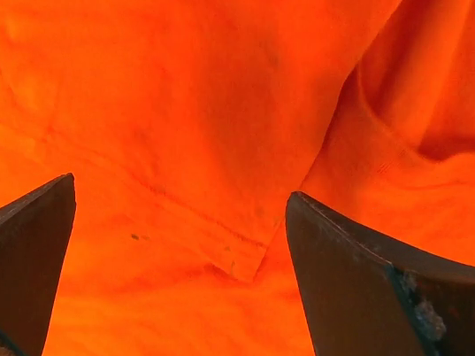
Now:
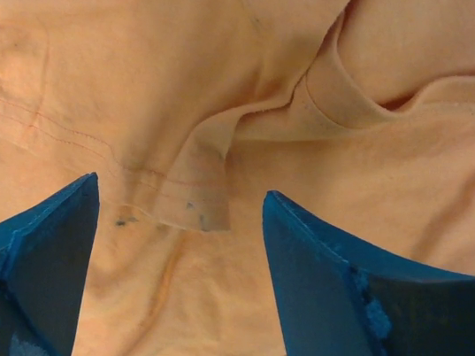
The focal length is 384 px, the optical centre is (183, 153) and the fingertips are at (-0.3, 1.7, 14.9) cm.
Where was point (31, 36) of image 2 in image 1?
[48, 56]
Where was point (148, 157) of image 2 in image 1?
[167, 183]
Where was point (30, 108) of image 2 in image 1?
[43, 124]
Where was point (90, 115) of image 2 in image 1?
[103, 135]
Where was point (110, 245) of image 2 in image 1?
[124, 260]
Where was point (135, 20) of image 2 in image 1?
[151, 49]
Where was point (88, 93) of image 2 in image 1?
[102, 114]
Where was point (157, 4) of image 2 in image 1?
[173, 36]
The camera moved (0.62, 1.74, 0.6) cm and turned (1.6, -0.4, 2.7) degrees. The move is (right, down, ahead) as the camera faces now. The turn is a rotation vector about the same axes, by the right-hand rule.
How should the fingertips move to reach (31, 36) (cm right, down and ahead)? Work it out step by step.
Same point in image 1: (48, 56)
Lens distortion: small
Corrected for the turn = (48, 56) rotated by (-1.6, 0.4, -2.7) degrees = (48, 74)
Disparity in y = 74 - 36 = 38 px
Pixels from centre = 74 - 153 = -79 px
Depth = (focal length * move down - pixels from centre * move ahead) / disparity = (384 * 1.74 - (-79) * 0.6) / 38 = (668.16 - (-47.4)) / 38 = 715.56 / 38 = 18.8 cm
Right of the camera = (x - centre x) * depth / focal length = (31 - 183) * 18.8 / 384 = -7.4 cm
Down from the camera = (y - centre y) * depth / focal length = (36 - 153) * 18.8 / 384 = -5.7 cm
Offset = (right, down, depth) - fingertips = (-7.4, -5.7, 18.8) - (-0.3, 1.7, 14.9) = (-7.1, -7.4, 3.9) cm
Between the fingers? no
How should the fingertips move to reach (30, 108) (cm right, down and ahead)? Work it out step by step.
Same point in image 1: (43, 124)
Lens distortion: small
Corrected for the turn = (43, 124) rotated by (-1.6, 0.4, -2.7) degrees = (45, 141)
Disparity in y = 141 - 108 = 33 px
Pixels from centre = 141 - 153 = -12 px
Depth = (focal length * move down - pixels from centre * move ahead) / disparity = (384 * 1.74 - (-12) * 0.6) / 33 = (668.16 - (-7.2)) / 33 = 675.36 / 33 = 20.5 cm
Right of the camera = (x - centre x) * depth / focal length = (30 - 183) * 20.5 / 384 = -8.2 cm
Down from the camera = (y - centre y) * depth / focal length = (108 - 153) * 20.5 / 384 = -2.4 cm
Offset = (right, down, depth) - fingertips = (-8.2, -2.4, 20.5) - (-0.3, 1.7, 14.9) = (-7.9, -4.1, 5.6) cm
Between the fingers? no
